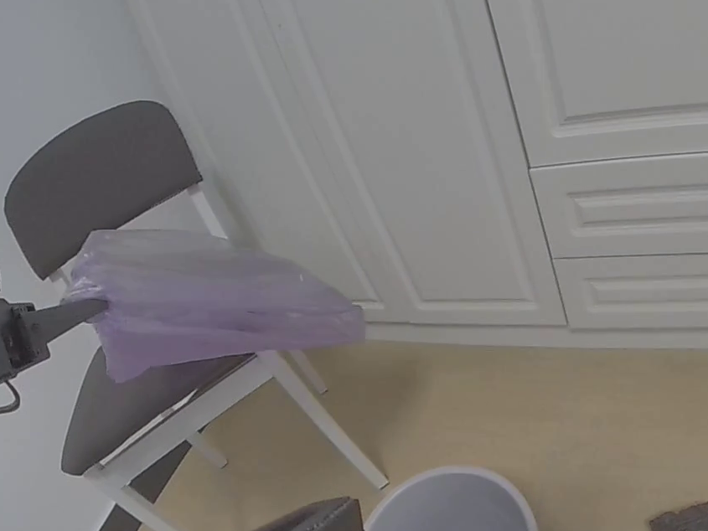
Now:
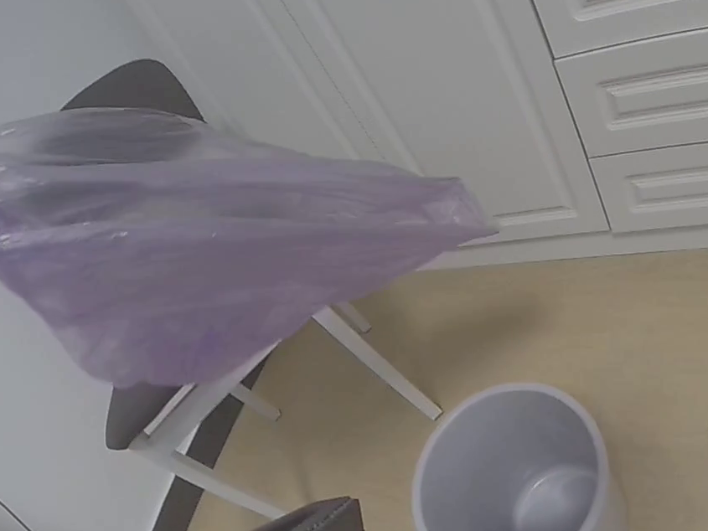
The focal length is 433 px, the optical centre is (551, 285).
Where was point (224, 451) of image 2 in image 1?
[166, 490]
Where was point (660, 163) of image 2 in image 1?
[618, 270]
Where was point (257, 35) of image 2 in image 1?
[262, 99]
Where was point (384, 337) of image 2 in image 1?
[340, 401]
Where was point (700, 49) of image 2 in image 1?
[661, 173]
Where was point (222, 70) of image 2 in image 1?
[223, 123]
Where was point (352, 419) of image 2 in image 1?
[299, 478]
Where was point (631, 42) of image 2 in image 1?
[600, 160]
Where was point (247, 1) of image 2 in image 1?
[258, 65]
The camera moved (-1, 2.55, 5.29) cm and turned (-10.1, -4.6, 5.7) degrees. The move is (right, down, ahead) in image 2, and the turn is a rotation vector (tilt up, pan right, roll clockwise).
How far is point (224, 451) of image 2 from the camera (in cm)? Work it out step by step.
Same point in image 1: (166, 490)
Lens distortion: too large to triangulate
Depth by eye ≈ 94.2 cm
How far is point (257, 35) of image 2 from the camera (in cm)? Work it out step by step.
Same point in image 1: (262, 99)
Lens distortion: too large to triangulate
Depth by eye ≈ 62.4 cm
